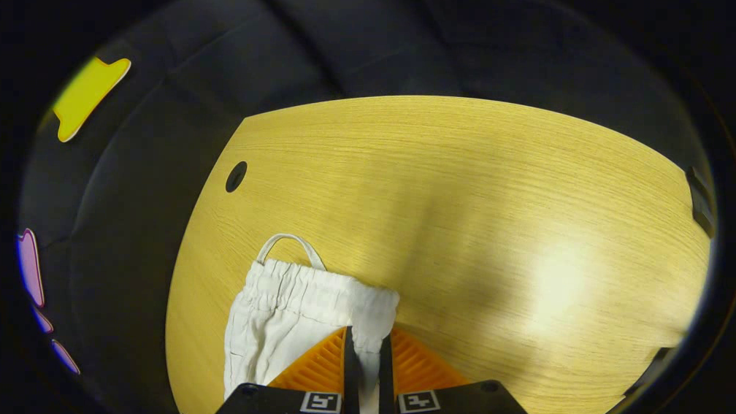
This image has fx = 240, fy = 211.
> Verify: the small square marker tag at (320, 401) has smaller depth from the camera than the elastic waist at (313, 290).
Yes
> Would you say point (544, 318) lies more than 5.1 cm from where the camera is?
Yes
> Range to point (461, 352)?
Estimated at 10.2 cm.
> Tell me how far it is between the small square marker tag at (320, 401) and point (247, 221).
About 24.8 cm.
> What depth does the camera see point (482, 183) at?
About 14.1 cm.
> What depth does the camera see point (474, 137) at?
Roughly 15.7 cm from the viewpoint.
